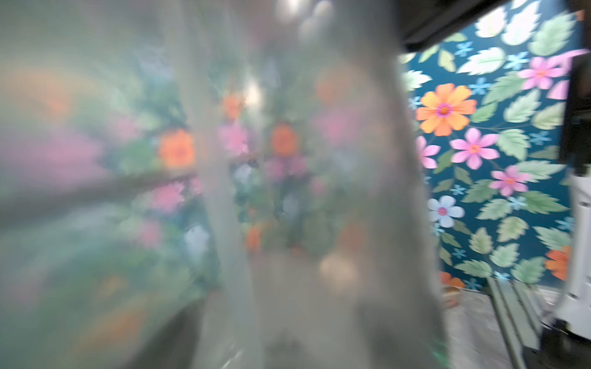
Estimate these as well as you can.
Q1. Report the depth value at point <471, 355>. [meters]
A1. around 0.400 m

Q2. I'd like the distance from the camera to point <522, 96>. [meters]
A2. around 0.433 m

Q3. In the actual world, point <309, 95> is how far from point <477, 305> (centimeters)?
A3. around 63.8 cm

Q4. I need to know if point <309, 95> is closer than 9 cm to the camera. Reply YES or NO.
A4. NO

